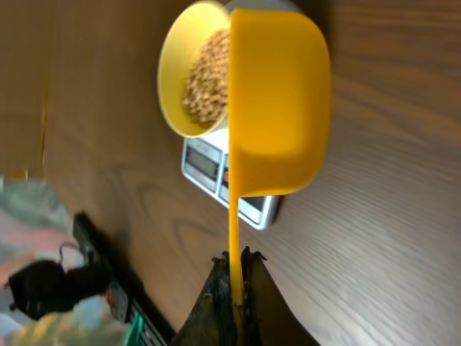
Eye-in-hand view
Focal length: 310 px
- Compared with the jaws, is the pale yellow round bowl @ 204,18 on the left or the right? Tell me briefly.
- From what I can see, left.
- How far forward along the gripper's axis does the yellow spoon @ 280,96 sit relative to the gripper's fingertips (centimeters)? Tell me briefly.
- Around 2.7cm to go.
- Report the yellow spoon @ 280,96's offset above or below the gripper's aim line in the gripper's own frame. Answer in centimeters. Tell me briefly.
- It's 5.2cm up in the gripper's frame.
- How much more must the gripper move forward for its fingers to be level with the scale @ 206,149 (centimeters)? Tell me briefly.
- About 28.0cm.
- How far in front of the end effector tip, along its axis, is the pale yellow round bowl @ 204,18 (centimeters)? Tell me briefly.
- About 26.0cm, forward only.
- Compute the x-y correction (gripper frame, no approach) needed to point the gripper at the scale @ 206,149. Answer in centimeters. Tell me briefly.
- You'd move 3.0cm left and 6.0cm down.
